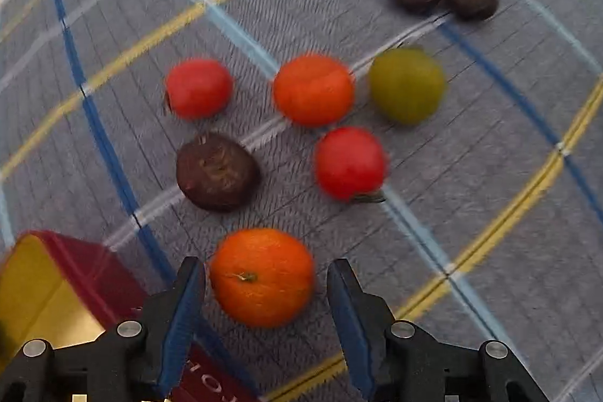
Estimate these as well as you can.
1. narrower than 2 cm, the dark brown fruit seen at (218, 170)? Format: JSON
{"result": false}
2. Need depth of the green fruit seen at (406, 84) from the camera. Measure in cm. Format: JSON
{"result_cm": 12.7}
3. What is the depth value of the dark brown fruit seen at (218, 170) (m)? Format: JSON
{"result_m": 0.137}
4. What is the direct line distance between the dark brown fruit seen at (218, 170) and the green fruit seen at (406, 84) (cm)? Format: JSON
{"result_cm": 8.8}
